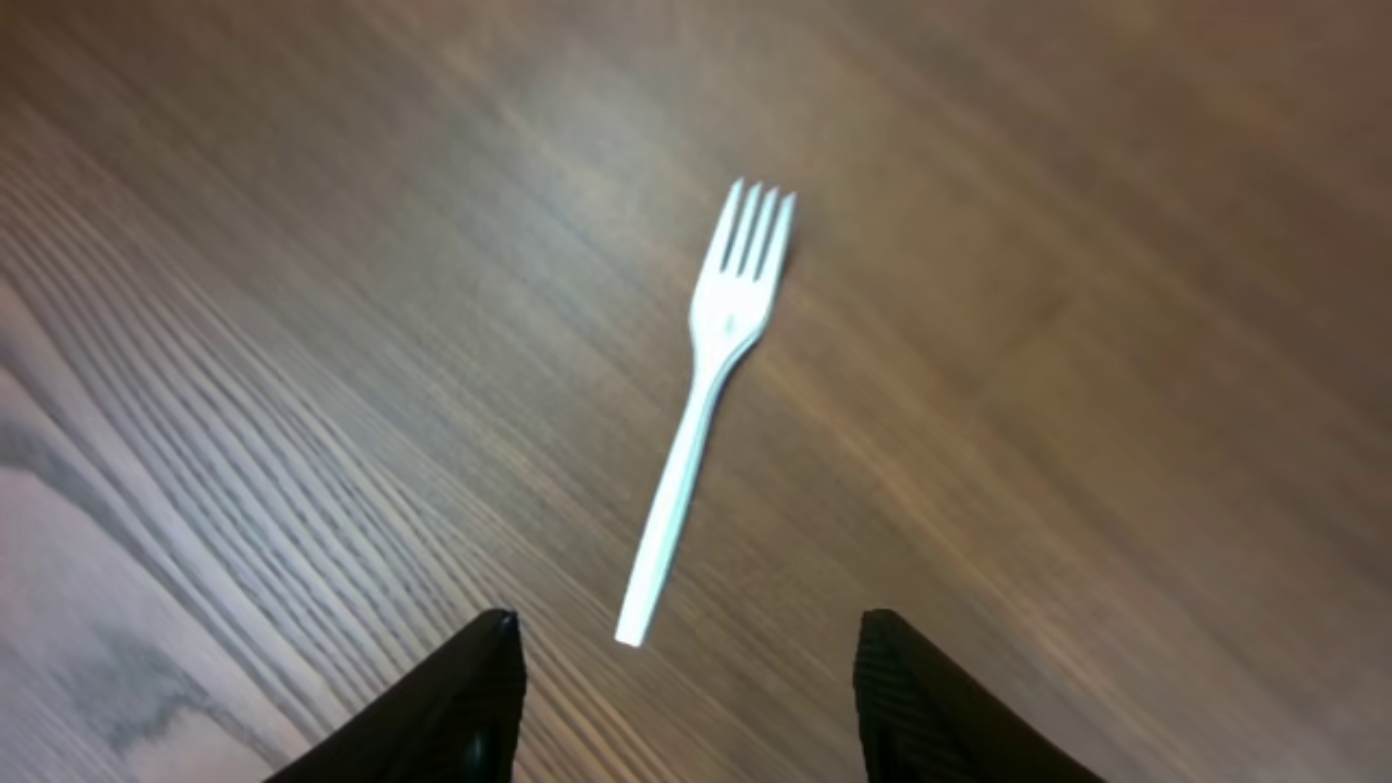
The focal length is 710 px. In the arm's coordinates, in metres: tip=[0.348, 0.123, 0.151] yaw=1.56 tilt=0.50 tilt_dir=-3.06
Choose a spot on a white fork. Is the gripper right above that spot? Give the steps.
White fork: at (736, 283)
Spot straight below the gripper: (714, 505)
Gap right in the image ≈ 0.007 m
Gap up in the image ≈ 0.081 m
Image right, in the arm's axes = (cos(yaw), sin(yaw)) = (cos(1.56), sin(1.56)) = (0.011, 1.000)
Image up, in the arm's axes = (-sin(yaw), cos(yaw)) = (-1.000, 0.011)
Move = gap right × image right + gap up × image up = 0.007 × (0.011, 1.000) + 0.081 × (-1.000, 0.011) = (-0.081, 0.008) m
Target = tip + move = (0.348, 0.123) + (-0.081, 0.008) = (0.267, 0.131) m
Distance to move = √((-0.081)² + 0.008²) = 0.081 m
Lined up (within 0.02 m)? 0.081 ≥ 0.02, so no
